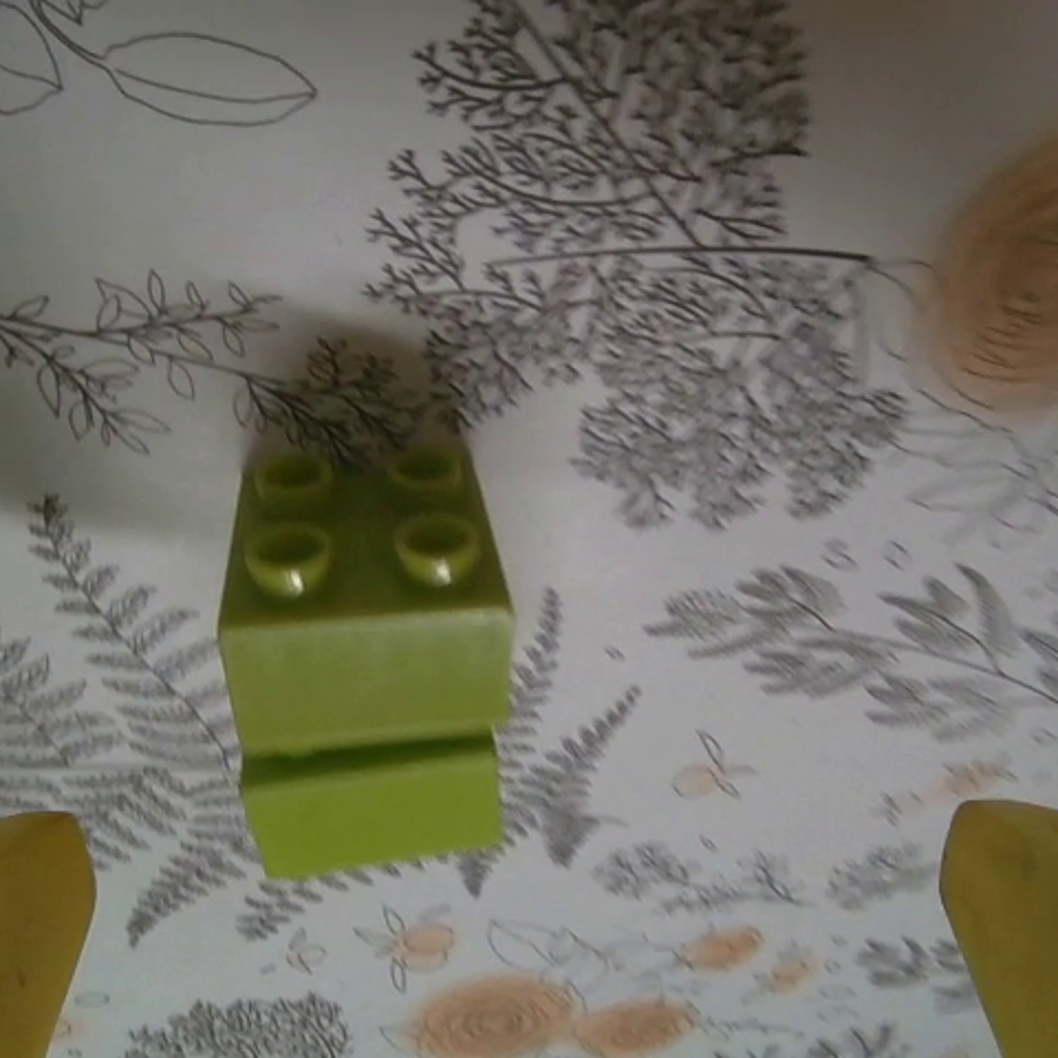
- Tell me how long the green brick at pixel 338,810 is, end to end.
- 3.1 centimeters
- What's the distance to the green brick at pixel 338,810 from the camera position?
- 10.6 centimeters
